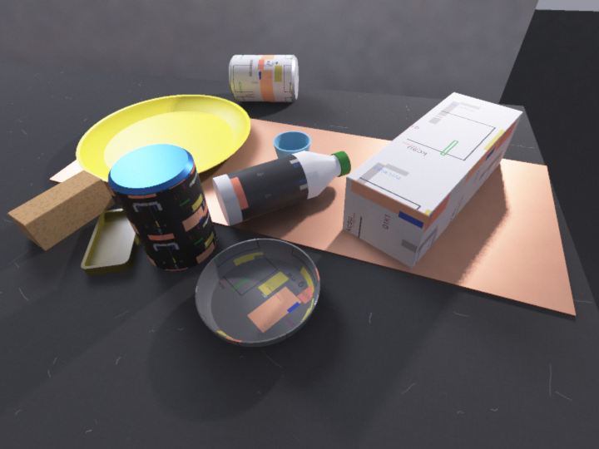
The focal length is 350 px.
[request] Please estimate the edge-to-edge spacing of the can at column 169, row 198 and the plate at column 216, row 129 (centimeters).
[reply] 5.9
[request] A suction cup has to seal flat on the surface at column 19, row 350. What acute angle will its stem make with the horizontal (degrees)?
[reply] 90
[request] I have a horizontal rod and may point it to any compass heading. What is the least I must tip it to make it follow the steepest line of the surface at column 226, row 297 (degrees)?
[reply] 0
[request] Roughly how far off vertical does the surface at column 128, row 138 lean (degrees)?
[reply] 90
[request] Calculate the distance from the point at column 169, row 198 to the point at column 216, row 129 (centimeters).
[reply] 28.7
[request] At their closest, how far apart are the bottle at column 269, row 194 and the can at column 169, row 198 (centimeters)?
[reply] 1.6
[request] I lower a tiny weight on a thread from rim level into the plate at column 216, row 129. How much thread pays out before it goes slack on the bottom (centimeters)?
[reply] 1.5
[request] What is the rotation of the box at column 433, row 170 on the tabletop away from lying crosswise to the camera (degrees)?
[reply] 48
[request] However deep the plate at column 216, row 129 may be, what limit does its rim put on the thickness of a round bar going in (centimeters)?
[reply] 24.1
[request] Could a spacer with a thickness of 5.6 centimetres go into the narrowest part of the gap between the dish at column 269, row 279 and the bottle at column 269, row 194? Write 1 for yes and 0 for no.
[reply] 0
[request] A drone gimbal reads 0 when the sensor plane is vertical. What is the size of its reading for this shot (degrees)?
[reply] 45
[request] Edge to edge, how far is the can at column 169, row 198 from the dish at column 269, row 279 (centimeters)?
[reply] 2.2
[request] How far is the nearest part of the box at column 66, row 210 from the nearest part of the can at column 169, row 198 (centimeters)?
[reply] 9.1
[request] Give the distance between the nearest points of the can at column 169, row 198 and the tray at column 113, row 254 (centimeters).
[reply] 1.5
